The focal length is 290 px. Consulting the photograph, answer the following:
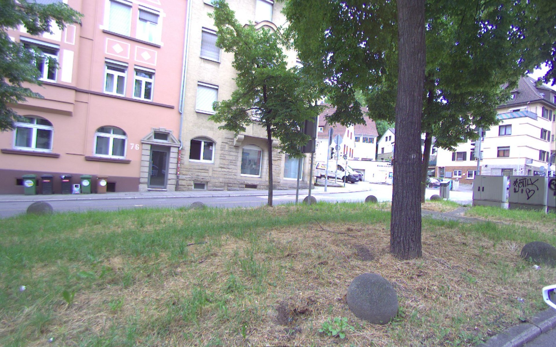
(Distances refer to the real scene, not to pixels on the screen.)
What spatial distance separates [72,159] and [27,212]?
1153 centimetres

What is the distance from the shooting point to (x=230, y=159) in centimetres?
1849

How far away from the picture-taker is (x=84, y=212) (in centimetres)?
524

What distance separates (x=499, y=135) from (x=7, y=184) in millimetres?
52868

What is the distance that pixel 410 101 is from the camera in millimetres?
4035

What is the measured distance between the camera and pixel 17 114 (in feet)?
43.7

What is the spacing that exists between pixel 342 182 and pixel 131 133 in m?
19.8

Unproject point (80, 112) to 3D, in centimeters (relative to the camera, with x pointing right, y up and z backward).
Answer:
(-1006, 307, -1436)

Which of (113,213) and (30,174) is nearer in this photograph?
(113,213)

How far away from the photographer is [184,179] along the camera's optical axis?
55.7ft

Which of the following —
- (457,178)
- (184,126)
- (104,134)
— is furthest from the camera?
(457,178)

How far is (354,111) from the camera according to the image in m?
5.90

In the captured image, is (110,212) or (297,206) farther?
(297,206)

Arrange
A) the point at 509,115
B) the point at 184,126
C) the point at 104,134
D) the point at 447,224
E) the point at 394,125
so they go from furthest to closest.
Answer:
the point at 509,115, the point at 104,134, the point at 184,126, the point at 447,224, the point at 394,125

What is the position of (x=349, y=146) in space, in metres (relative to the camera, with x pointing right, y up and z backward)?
(13.26, 5.32, -54.42)

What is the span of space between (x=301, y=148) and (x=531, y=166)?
48.5m

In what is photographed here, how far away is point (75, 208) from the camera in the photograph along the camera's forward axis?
5.50 meters

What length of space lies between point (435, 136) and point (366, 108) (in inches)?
229

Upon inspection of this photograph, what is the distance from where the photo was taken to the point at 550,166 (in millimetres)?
44905

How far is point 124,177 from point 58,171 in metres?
2.84

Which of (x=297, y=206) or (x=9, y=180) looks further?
(x=9, y=180)

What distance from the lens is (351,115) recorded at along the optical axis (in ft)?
20.3

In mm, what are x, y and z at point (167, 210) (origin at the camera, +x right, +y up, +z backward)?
(-2378, -706, -6043)
